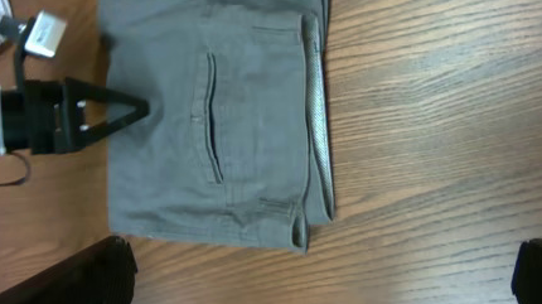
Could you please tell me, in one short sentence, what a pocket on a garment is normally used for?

It is normally used for holding small personal items.

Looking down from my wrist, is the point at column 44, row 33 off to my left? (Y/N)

Y

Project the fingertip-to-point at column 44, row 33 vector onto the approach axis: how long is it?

approximately 289 mm

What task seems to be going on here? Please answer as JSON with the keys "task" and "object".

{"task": "folding or handling clothing", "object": "grey garment"}

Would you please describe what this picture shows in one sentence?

A folded grey garment lies on a wood-grained surface, with a black robotic gripper reaching over it from the left and dark gripper parts at the bottom corners.

